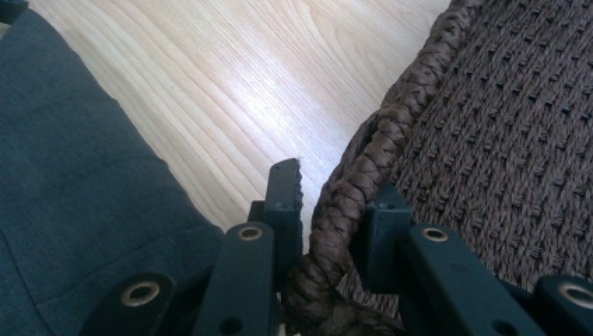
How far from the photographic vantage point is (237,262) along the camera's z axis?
63 mm

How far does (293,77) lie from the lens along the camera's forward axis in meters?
0.23

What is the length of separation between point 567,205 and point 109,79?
325mm

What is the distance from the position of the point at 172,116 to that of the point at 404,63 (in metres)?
0.18

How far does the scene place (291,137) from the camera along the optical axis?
21.1 cm

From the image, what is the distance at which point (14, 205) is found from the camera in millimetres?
143

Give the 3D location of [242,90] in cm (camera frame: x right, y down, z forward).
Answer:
(-4.0, -5.8, 22.7)

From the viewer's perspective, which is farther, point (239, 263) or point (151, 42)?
point (151, 42)

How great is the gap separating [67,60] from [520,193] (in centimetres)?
30.2

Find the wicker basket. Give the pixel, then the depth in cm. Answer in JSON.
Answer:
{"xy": [481, 118], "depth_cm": 20.4}

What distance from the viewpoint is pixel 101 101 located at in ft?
0.61

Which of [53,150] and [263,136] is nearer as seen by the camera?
[53,150]

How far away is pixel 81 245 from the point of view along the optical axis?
0.454 feet

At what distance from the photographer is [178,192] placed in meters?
0.17

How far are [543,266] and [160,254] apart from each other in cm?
20.5

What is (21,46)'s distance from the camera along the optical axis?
0.20m

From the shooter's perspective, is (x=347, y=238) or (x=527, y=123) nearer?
(x=347, y=238)

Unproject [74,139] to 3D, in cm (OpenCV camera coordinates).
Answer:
(-11.9, -1.5, 16.2)
